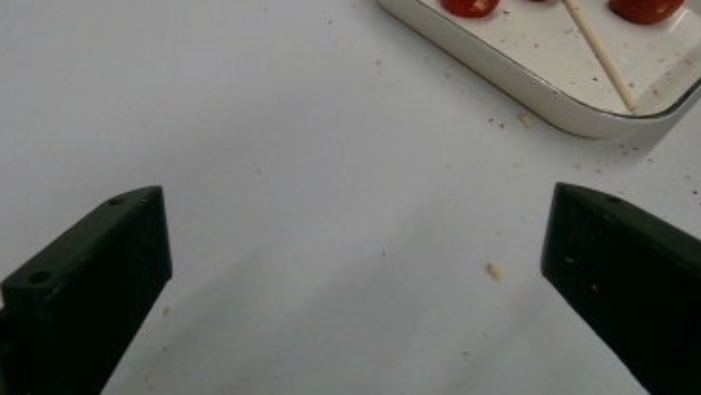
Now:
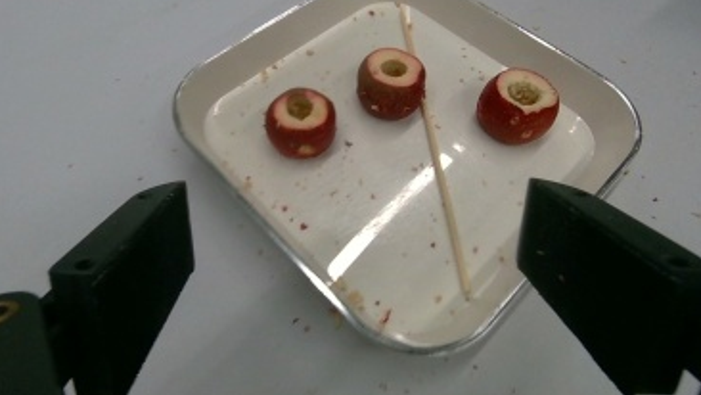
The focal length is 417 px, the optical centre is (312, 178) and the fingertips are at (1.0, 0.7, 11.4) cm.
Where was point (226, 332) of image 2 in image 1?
[434, 123]
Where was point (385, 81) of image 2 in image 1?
out of view
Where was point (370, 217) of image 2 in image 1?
[539, 58]
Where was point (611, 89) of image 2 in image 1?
out of view
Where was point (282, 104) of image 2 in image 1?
out of view
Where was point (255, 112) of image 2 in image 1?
out of view
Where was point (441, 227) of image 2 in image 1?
[599, 68]
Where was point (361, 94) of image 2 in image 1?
out of view
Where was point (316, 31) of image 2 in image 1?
out of view
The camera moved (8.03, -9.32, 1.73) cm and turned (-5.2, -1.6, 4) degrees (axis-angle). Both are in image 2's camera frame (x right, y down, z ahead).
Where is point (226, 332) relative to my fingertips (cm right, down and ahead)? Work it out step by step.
Same point in image 1: (434, 123)
Lens distortion: small
With the camera's turn undone = (434, 123) rotated by (5.2, 1.6, -4) degrees = (443, 74)
Parallax in y = 74 - 332 = -258 px
Pixels from centre = 74 - 178 = -104 px
Depth = (focal length · move down - pixels from centre · move ahead) / parallax = (417 · (-9.32) - (-104) · 1.73) / (-258) = (-3886.44 - (-179.92)) / (-258) = -3706.52 / (-258) = 14.4 cm
Right of the camera = (x - centre x) · depth / focal length = (226 - 312) · 14.4 / 417 = -3.0 cm
Down from the camera = (y - centre y) · depth / focal length = (332 - 178) · 14.4 / 417 = 5.3 cm
Offset = (right, down, depth) - fingertips = (-3.0, 5.3, 14.4) - (1.0, 0.7, 11.4) = (-4.0, 4.6, 3.0) cm
If I closed now, would that point be between the fingertips? no
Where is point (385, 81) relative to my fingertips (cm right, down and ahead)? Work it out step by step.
Same point in image 1: out of view, so can't triangulate
Depth by eye ≈ 16.8 cm
Right of the camera = (x - centre x) · depth / focal length = (385 - 312) · 16.8 / 417 = 2.9 cm
Down from the camera = (y - centre y) · depth / focal length = (81 - 178) · 16.8 / 417 = -3.9 cm
Offset = (right, down, depth) - fingertips = (2.9, -3.9, 16.8) - (1.0, 0.7, 11.4) = (1.9, -4.6, 5.4) cm
If I closed now, would that point be between the fingertips? no
